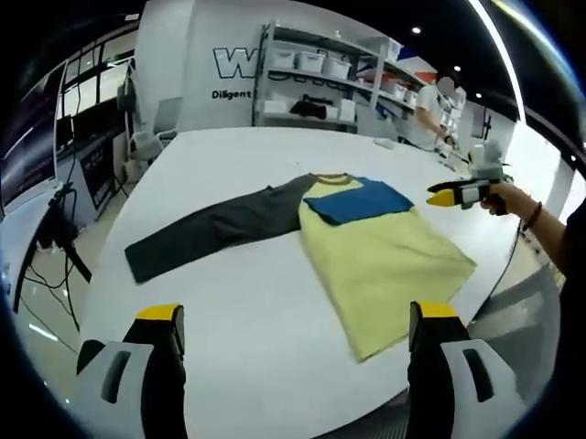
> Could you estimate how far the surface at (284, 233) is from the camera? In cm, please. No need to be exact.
32cm
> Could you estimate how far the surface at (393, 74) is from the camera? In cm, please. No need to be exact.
239cm
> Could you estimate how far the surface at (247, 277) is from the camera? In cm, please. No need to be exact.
24cm
